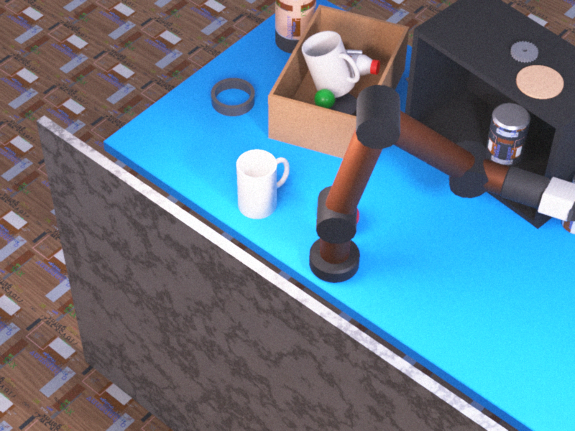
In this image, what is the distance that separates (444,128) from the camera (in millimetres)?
2568

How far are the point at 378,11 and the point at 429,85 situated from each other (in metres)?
1.365

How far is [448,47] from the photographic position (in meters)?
2.336

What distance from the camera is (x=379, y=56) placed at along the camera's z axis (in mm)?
2692

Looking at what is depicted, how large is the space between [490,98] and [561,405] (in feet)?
2.403

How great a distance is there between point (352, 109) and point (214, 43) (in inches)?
49.20

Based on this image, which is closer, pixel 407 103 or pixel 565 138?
pixel 565 138

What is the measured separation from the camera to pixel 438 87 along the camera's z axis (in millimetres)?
2549

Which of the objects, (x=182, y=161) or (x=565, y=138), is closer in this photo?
(x=565, y=138)

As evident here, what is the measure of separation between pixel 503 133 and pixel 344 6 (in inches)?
59.53

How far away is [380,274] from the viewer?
7.650 ft

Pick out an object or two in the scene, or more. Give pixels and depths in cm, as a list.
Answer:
- can (507, 133): 242.7 cm
- coaster (540, 82): 226.8 cm

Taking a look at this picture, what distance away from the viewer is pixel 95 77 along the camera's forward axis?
11.902 ft

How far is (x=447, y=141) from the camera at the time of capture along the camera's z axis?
2.178 metres

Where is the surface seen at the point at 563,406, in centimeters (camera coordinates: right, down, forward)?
(47.4, 32.9, 214.5)

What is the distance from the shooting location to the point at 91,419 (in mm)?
2872

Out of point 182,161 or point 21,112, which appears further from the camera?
point 21,112

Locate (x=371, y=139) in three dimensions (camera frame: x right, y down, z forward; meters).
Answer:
(0.138, -0.124, 2.035)
